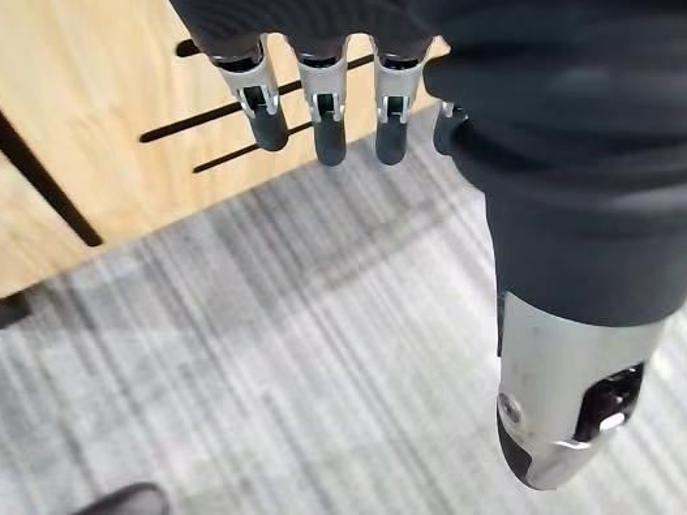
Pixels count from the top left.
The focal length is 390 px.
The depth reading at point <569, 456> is 9 cm.
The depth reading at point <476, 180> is 6 cm.
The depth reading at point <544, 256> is 6 cm.
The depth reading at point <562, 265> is 6 cm.
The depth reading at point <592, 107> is 4 cm.
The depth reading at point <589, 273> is 6 cm.
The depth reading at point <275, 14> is 7 cm.
